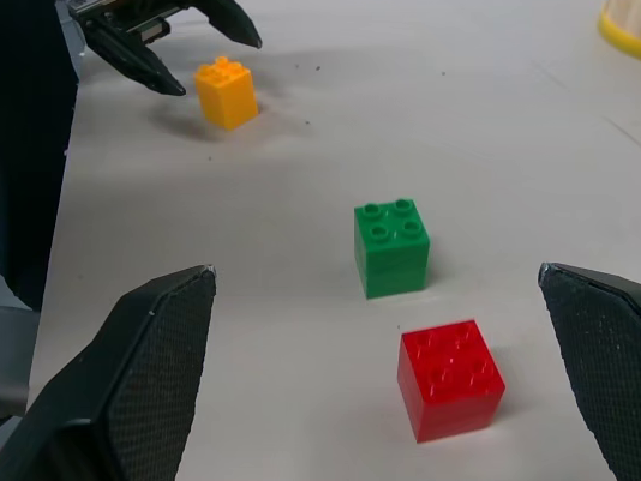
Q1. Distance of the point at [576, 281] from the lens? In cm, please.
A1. 8.6 cm.

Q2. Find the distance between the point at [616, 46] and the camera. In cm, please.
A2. 40.6 cm.

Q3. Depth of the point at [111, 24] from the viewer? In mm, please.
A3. 295 mm.

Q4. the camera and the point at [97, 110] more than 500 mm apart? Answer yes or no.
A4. No.

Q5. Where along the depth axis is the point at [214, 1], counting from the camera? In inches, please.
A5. 13.3 in.

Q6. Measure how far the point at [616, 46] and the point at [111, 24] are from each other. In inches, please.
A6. 16.2 in.

